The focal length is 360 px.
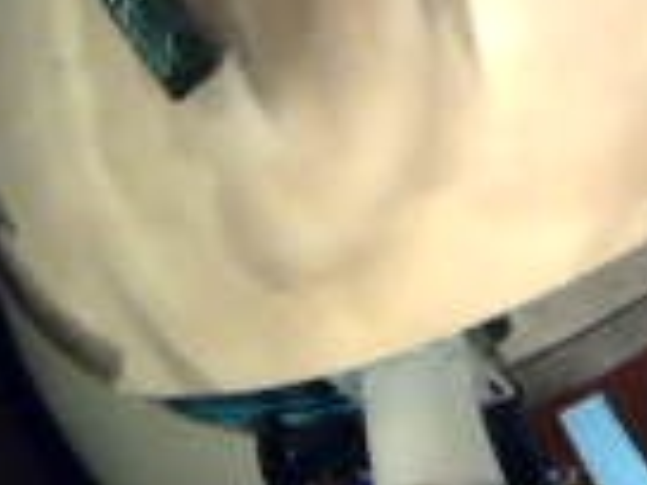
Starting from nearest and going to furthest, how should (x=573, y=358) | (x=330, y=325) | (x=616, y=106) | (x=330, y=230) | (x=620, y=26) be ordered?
1. (x=620, y=26)
2. (x=616, y=106)
3. (x=330, y=230)
4. (x=330, y=325)
5. (x=573, y=358)

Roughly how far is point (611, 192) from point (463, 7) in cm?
13.7

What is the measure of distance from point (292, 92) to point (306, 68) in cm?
1.3

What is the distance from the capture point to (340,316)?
0.249 metres

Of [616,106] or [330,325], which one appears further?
[330,325]

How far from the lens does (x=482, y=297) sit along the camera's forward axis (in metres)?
0.224

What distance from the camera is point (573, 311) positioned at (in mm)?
1231

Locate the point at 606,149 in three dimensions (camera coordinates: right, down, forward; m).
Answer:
(0.139, -0.040, 0.145)

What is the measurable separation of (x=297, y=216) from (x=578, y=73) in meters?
0.158

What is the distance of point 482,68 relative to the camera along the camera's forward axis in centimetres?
13.6

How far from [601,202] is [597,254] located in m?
0.044

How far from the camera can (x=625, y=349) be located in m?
1.190

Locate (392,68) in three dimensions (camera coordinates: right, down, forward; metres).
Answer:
(0.023, -0.070, 0.146)

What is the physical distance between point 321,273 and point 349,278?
1.6 centimetres

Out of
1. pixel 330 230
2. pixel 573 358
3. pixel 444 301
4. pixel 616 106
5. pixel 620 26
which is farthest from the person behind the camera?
pixel 573 358

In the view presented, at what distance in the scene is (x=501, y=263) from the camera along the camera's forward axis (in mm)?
205

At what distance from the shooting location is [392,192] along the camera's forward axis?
185mm

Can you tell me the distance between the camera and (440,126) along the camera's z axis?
0.157m

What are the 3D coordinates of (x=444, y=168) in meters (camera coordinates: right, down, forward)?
(0.055, -0.034, 0.171)

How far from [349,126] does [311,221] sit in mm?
57

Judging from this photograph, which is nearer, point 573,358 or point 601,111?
point 601,111

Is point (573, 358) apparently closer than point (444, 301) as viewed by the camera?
No

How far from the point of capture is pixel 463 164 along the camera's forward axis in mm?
167
